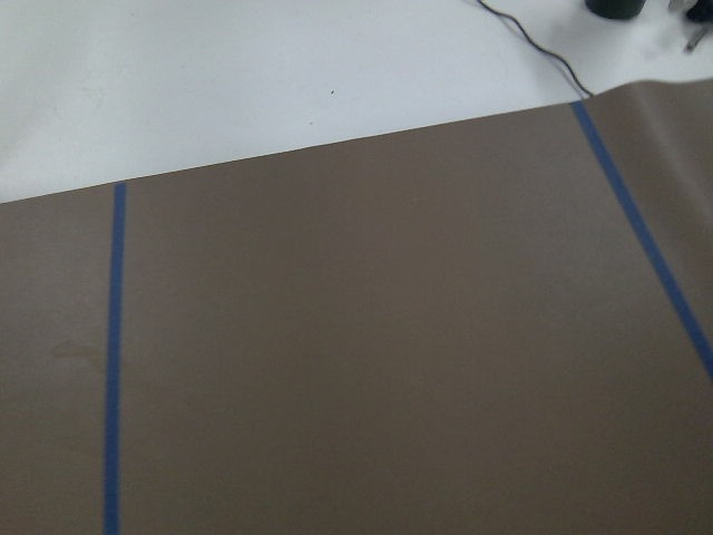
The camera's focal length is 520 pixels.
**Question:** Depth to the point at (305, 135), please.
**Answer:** 20.6 inches

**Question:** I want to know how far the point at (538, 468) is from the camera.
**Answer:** 12.4 inches

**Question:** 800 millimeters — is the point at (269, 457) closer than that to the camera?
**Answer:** yes

